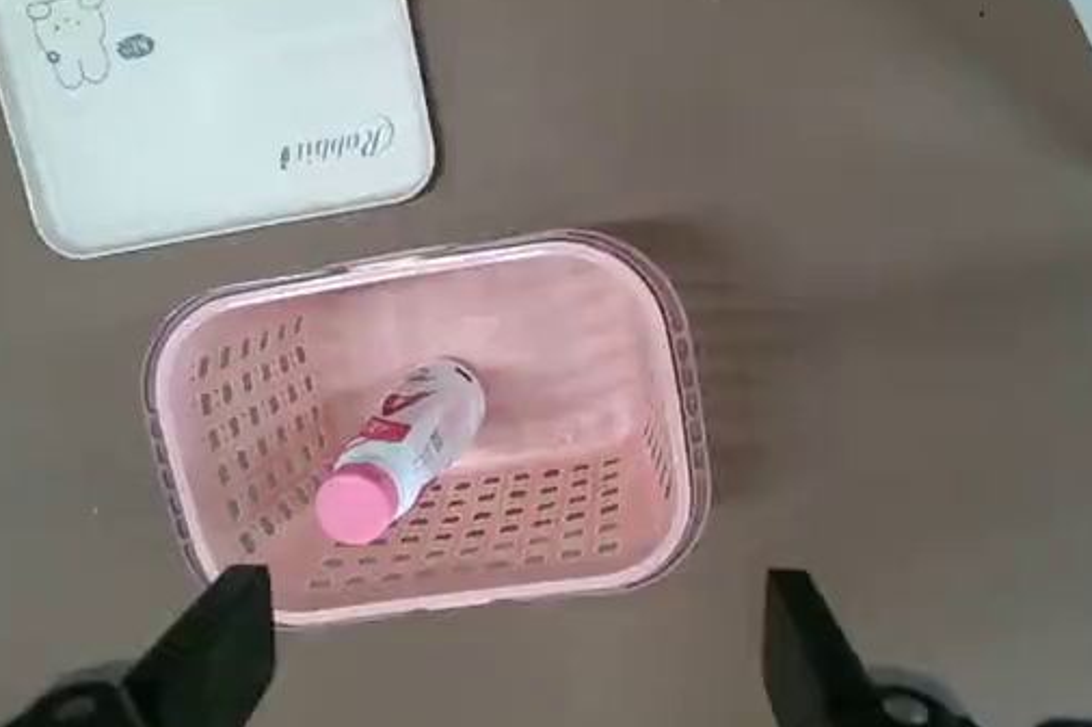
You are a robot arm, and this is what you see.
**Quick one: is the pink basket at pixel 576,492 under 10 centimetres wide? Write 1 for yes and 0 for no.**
0

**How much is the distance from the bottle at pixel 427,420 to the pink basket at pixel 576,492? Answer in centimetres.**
My estimate is 12.5 centimetres.

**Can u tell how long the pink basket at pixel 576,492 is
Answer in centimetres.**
29.6 centimetres, roughly.

